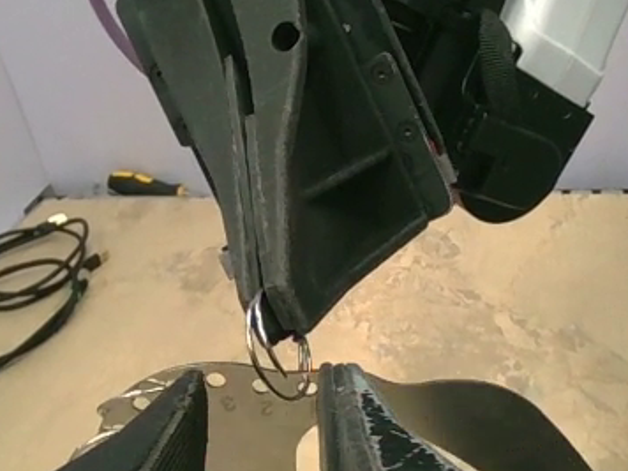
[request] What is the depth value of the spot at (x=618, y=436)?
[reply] 48.6 centimetres
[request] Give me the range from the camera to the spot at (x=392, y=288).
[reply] 67.0 centimetres
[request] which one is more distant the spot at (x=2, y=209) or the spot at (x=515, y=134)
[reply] the spot at (x=2, y=209)
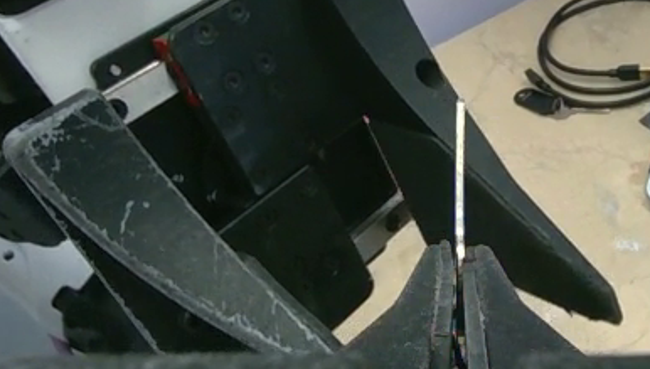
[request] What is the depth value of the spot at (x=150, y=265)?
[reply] 16.6 centimetres
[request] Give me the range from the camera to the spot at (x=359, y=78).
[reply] 20.2 centimetres
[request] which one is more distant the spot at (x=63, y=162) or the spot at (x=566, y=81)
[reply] the spot at (x=566, y=81)
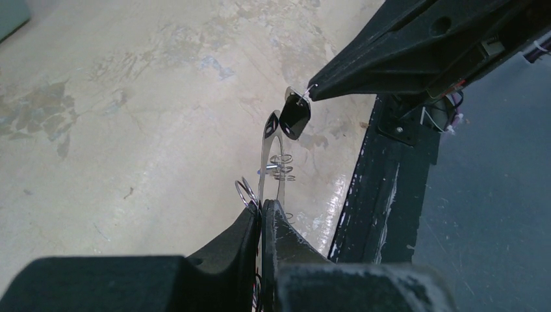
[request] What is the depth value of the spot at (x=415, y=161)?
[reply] 44.6 centimetres
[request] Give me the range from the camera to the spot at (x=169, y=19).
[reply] 46.8 centimetres
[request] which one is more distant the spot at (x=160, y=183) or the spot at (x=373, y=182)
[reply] the spot at (x=373, y=182)
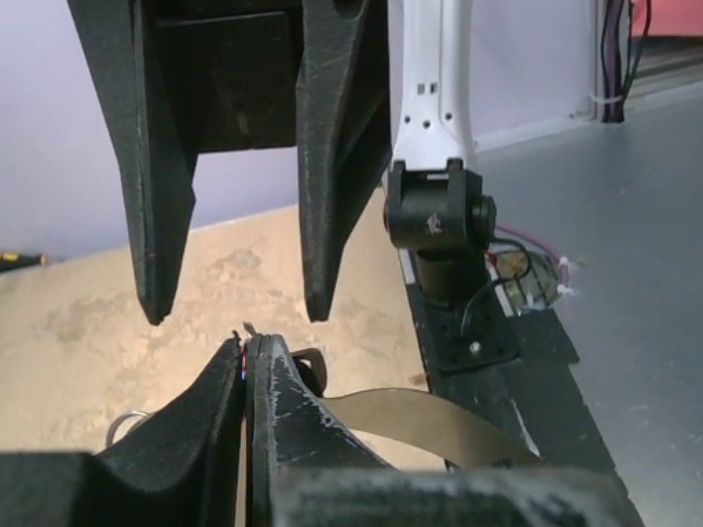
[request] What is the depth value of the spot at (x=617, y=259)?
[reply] 58.4 centimetres
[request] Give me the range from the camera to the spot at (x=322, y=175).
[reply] 14.2 centimetres
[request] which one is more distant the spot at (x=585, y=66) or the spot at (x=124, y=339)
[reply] the spot at (x=585, y=66)
